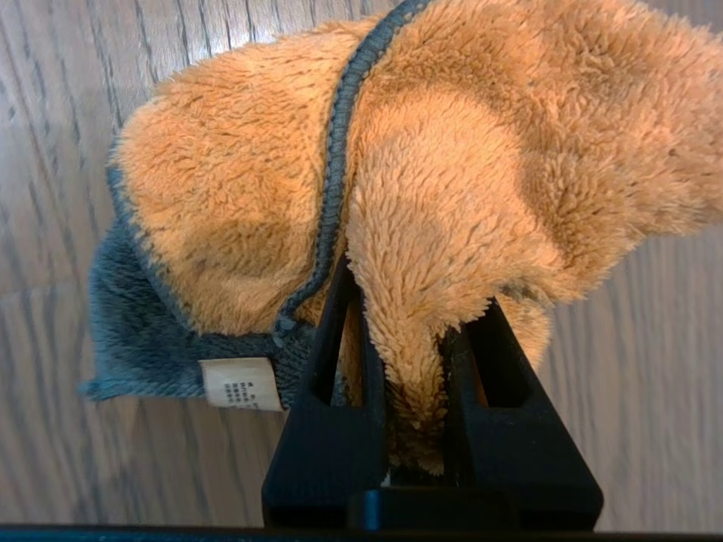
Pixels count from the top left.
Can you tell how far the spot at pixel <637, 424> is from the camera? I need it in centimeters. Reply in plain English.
Maybe 19.9 cm.
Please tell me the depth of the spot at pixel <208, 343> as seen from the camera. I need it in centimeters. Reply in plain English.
Estimated at 14.0 cm.
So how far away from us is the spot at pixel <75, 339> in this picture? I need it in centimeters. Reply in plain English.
The depth is 14.2 cm.
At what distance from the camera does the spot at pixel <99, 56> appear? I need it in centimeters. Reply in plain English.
13.6 cm, roughly.
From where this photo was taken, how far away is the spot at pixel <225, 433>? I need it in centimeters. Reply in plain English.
Around 15.6 cm.
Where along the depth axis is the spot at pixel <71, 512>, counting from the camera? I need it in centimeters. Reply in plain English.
Roughly 14.7 cm from the viewpoint.
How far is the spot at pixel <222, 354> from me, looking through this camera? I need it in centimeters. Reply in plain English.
The spot at pixel <222, 354> sits about 14.1 cm away.
